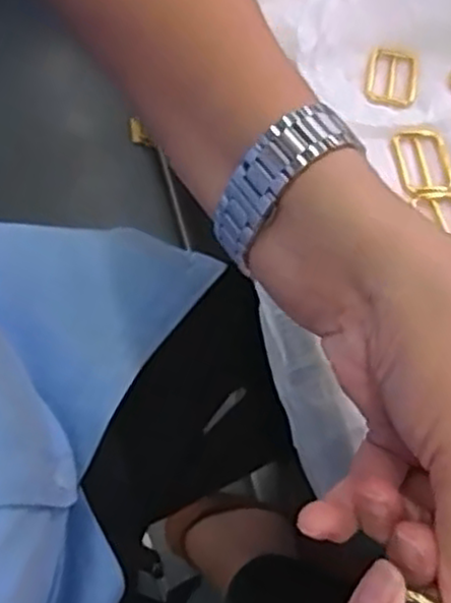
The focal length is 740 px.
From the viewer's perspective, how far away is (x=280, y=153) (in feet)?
0.862

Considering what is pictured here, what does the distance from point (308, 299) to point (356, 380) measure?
0.111 ft

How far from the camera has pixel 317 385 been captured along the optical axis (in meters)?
0.370

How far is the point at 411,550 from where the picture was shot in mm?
244

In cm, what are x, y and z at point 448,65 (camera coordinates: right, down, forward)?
(14.2, -15.0, 48.5)

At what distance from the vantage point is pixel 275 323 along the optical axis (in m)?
0.392

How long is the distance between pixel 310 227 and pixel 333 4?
29.6 cm

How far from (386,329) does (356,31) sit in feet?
1.038

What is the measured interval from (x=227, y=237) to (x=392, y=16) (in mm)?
280

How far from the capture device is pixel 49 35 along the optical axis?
145.5 centimetres

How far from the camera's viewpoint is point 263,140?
266mm

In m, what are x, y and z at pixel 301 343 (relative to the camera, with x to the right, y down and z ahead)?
(0.038, 0.022, 0.380)

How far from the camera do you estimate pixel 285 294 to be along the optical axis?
0.275 metres

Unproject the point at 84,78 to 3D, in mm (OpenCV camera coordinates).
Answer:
(-275, -431, 1454)

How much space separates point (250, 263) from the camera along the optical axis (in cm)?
28.3

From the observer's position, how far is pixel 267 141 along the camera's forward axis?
0.872ft
